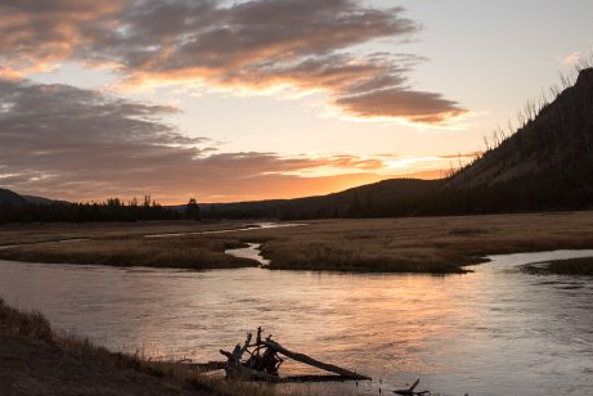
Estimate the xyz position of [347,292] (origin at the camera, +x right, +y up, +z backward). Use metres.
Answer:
(3.24, -6.05, -44.42)

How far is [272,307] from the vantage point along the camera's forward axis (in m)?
37.6

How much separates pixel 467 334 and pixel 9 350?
62.9ft

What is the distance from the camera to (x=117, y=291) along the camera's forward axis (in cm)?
4506

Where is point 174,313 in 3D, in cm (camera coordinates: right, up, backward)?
(-640, -600, -3554)

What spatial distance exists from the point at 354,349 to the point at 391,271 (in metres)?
30.7

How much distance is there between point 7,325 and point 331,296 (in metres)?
23.5

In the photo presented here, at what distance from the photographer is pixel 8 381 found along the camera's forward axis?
542 inches

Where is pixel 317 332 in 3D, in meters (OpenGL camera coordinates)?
(0.86, -5.88, -30.35)

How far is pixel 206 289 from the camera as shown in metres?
46.5

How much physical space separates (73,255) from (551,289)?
51.6 m

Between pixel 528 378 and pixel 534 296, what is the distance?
19.5 meters

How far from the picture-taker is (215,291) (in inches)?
1796

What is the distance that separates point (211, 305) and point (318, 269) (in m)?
23.4

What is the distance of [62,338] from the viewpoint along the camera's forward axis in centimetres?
2068

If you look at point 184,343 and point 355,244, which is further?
point 355,244

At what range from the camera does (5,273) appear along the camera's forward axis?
2337 inches

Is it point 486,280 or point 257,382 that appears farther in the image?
point 486,280

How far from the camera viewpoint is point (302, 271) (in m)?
59.7

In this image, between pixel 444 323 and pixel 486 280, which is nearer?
pixel 444 323

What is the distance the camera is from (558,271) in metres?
53.4

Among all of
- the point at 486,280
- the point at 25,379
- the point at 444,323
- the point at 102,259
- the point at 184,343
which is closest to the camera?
the point at 25,379

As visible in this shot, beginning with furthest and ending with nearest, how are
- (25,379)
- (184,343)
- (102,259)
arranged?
1. (102,259)
2. (184,343)
3. (25,379)
